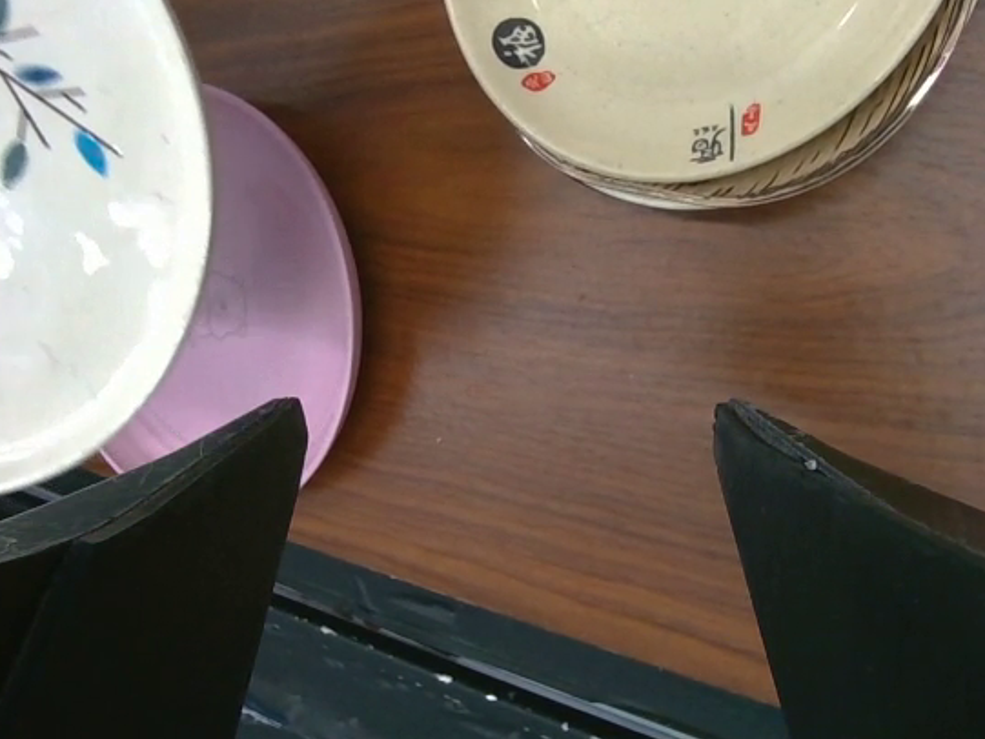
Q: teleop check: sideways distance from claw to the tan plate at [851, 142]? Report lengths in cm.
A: Right by 9.5 cm.
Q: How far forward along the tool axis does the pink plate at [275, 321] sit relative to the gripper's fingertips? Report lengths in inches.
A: About 5.2 in.
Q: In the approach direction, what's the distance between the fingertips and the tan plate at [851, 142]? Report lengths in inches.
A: About 3.3 in.
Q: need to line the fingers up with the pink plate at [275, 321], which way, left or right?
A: Left.
